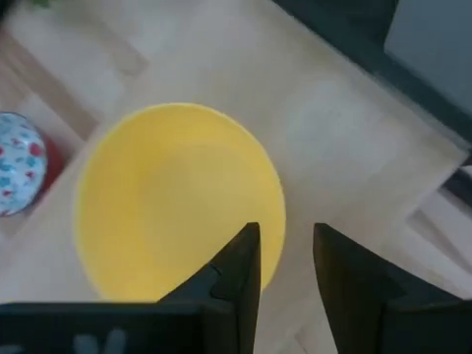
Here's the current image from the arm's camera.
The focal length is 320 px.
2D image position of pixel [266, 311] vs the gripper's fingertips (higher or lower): lower
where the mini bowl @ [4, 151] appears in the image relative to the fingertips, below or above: above
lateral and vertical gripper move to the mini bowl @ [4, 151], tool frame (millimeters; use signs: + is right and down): (-327, 52)
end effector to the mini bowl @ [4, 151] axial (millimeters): 286
